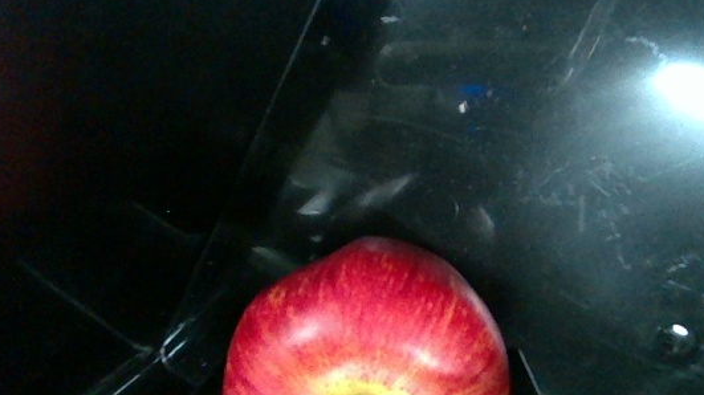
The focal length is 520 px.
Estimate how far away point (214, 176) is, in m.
0.154
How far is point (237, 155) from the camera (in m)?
0.162
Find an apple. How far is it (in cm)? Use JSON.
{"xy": [366, 377], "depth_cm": 10.7}
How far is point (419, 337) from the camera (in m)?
0.109
